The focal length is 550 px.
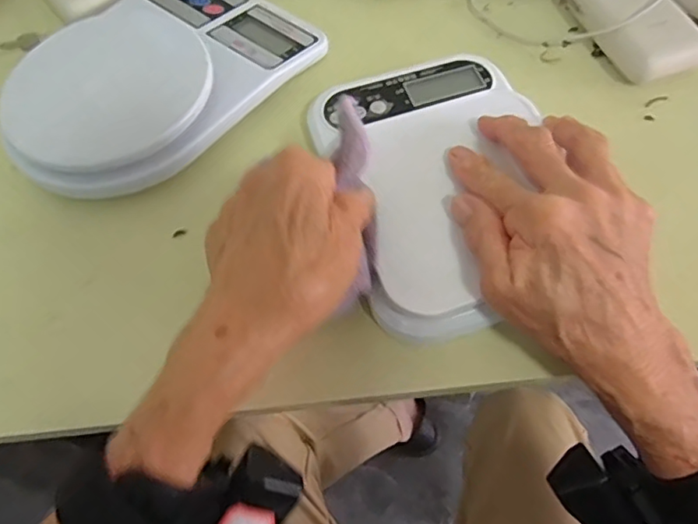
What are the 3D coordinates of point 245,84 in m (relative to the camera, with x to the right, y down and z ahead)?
(-0.073, -0.126, 0.391)

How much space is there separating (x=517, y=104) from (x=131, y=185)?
25.9 cm

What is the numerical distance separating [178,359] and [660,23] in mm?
406

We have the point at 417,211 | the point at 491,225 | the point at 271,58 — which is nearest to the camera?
the point at 491,225

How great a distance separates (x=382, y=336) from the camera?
317mm

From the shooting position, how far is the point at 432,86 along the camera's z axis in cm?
38.4

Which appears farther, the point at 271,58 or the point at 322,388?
the point at 271,58

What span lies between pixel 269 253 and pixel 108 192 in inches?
7.46

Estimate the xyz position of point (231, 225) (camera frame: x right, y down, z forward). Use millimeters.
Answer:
(-54, -17, 256)

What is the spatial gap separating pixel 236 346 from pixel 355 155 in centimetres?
12.4

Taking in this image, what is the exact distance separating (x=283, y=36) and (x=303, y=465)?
0.437 m

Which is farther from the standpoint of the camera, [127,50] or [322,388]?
[127,50]

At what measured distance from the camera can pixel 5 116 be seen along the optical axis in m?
0.377

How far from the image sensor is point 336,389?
30.1cm

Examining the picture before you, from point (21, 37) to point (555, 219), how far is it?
17.27 inches

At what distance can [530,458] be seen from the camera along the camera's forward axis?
0.552m

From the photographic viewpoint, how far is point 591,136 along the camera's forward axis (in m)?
0.295

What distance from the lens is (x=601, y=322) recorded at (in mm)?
260

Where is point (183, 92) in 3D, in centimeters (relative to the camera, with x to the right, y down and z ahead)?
(-11.3, -11.6, 37.9)

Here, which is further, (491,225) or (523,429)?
(523,429)

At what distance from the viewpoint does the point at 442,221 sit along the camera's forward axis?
31.6cm

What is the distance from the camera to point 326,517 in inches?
21.80

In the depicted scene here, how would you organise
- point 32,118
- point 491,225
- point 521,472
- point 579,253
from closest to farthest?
point 579,253 < point 491,225 < point 32,118 < point 521,472
